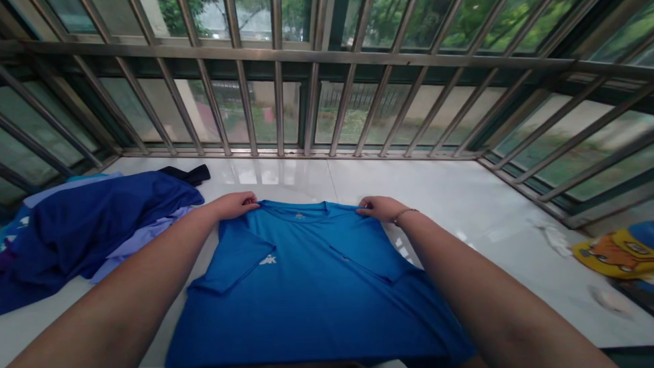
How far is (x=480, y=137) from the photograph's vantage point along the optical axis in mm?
893

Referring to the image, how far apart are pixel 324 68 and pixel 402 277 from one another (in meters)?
0.699

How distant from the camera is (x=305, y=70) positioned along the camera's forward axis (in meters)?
0.567

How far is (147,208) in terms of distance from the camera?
0.451 meters

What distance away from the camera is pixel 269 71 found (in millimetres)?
557

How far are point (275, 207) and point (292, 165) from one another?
36.6 cm

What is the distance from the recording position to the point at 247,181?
90.6 centimetres

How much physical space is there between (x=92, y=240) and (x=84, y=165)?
1.606ft

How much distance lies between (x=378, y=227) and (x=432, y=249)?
192mm

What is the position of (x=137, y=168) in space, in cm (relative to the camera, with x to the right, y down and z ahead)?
(-66.6, -7.1, 65.1)

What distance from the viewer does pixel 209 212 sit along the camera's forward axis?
405mm

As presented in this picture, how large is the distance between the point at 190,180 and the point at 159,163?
0.689 feet

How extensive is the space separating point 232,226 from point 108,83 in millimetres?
1517

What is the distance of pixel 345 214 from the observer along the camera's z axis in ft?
1.973

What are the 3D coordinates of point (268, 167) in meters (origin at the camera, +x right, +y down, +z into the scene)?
(-0.251, -0.093, 0.855)

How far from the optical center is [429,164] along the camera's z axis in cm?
90.8

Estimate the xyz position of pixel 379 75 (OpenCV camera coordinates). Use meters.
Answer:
(0.150, -0.419, 0.609)

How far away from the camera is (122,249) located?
399 millimetres
